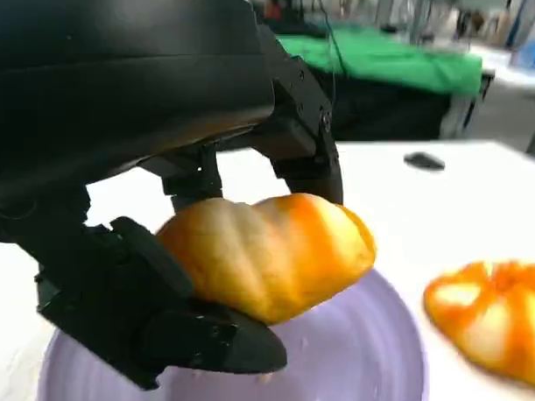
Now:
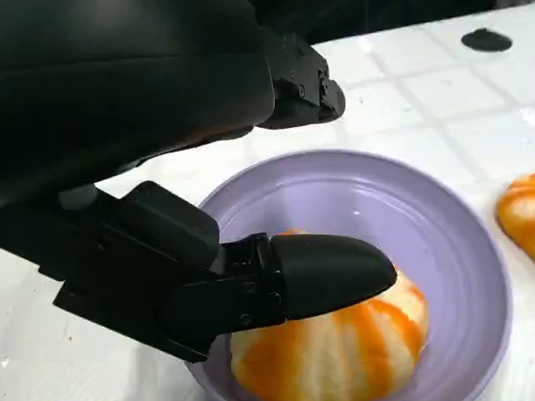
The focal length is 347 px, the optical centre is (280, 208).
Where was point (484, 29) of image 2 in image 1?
[422, 152]
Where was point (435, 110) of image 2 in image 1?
[375, 208]
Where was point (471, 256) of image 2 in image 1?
[394, 337]
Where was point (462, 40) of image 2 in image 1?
[404, 158]
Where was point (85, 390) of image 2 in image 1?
out of view
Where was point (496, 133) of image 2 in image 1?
[428, 233]
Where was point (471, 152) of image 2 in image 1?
[405, 246]
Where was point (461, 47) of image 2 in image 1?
[403, 164]
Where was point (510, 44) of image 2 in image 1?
[443, 166]
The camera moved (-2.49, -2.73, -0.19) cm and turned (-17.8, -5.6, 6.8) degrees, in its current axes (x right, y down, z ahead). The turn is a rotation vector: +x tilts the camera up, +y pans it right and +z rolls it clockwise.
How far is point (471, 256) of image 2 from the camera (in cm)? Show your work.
Match in image 1: (394, 337)
Lens distortion: small
Corrected for the turn = (394, 337) rotated by (17.8, 5.6, -6.8) degrees = (433, 211)
Shift in y = 211 − 256 = -45 px
Pixels from centre = 211 − 208 = 3 px
Depth = (focal length × move down − pixels from centre × move ahead) / shift = (347 × (-2.73) − 3 × (-0.19)) / (-45) = (-947.31 − (-0.57)) / (-45) = -946.74 / (-45) = 21.0 cm
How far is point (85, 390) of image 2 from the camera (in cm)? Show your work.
Match in image 1: out of view, so can't triangulate
Estimated depth ≈ 19.6 cm
